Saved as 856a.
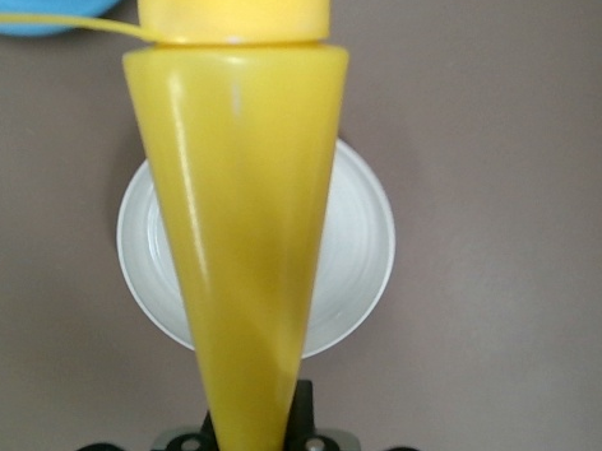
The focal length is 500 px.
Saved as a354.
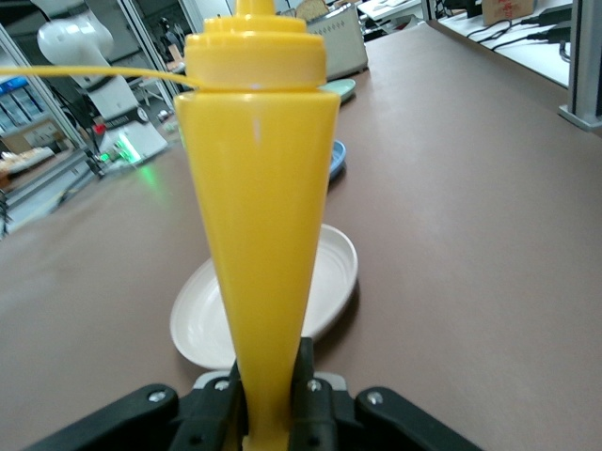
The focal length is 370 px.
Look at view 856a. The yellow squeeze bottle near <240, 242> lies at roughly 0.091m from the camera.
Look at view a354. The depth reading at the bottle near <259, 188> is 0.083m.
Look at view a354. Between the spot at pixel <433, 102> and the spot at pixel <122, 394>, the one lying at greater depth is the spot at pixel <433, 102>.
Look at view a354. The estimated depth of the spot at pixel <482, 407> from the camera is 0.224m.
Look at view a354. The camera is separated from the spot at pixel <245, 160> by 0.080m.
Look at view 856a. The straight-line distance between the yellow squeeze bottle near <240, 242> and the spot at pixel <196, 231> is 0.008m.
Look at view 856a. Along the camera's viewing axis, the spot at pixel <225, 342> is 0.100m out.
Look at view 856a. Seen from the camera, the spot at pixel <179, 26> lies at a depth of 0.080m.
